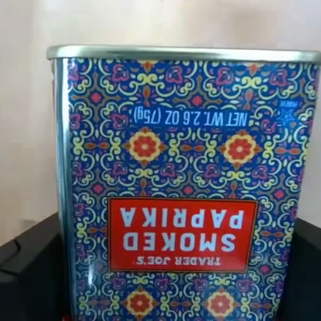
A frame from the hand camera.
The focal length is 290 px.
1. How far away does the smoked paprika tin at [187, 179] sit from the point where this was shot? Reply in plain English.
In this image, the depth of the smoked paprika tin at [187, 179] is roughly 69mm.
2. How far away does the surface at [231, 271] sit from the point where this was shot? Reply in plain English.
In this image, the depth of the surface at [231, 271] is roughly 76mm.
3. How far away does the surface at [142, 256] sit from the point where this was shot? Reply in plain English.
In this image, the depth of the surface at [142, 256] is roughly 72mm.
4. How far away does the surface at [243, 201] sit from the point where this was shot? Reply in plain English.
In this image, the depth of the surface at [243, 201] is roughly 72mm.
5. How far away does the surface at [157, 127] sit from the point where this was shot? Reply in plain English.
In this image, the depth of the surface at [157, 127] is roughly 66mm.
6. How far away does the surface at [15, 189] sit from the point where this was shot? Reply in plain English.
In this image, the depth of the surface at [15, 189] is roughly 113mm.
